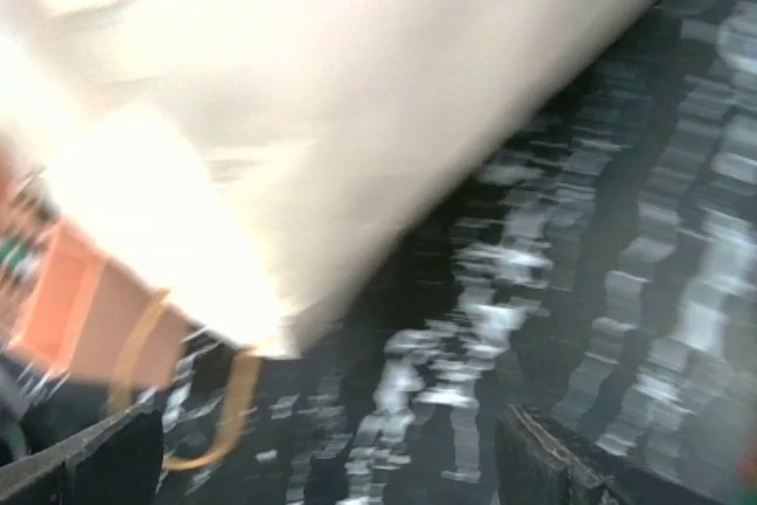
Along the gripper's axis, how far is the bag at column 243, row 113 ahead of the jaws (cm)? Roughly is fine. Just the number. 10
How much lateral travel brings the tool tip in line with the bag at column 243, row 113 (cm)? Roughly is fine. 3 left
